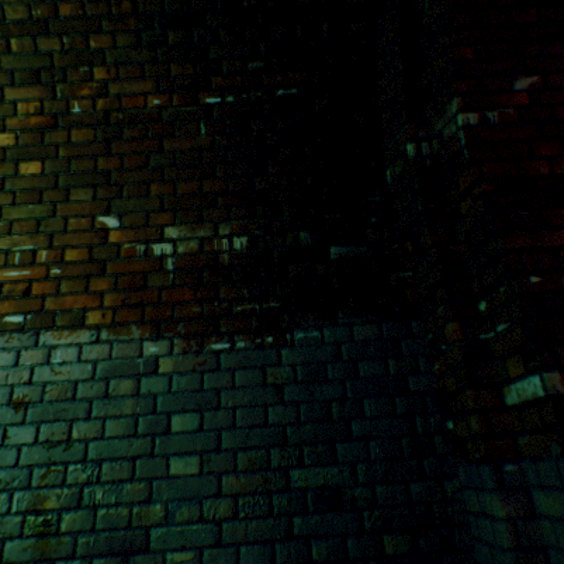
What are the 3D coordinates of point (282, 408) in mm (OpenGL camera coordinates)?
(-2, -602, -2279)

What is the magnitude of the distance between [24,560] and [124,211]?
5.56ft

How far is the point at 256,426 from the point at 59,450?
93 cm

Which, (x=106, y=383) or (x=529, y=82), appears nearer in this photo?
(x=529, y=82)

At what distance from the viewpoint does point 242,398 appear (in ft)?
7.53

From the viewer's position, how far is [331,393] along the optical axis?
2.30 metres

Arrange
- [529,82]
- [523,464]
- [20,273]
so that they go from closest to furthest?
[523,464] < [529,82] < [20,273]

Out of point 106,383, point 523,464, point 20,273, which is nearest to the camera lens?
point 523,464

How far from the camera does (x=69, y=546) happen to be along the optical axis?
2.09 metres

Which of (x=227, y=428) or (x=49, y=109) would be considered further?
(x=49, y=109)

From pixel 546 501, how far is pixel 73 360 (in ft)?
7.05

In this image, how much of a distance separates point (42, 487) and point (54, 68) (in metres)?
2.28

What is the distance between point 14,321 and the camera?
243 cm

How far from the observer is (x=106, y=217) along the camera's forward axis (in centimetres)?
260

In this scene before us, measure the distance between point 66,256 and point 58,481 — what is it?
1.13m

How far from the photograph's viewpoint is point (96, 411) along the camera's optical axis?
2278mm

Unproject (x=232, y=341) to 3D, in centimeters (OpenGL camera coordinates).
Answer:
(-26, -29, -239)

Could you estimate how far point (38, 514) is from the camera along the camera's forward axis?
7.00ft

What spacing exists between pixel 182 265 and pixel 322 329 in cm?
85

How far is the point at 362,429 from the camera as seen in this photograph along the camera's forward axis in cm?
225

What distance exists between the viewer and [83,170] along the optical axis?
104 inches

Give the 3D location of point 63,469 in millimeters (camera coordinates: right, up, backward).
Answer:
(-1011, -849, -2194)

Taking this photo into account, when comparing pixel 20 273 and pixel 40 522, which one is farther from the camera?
pixel 20 273
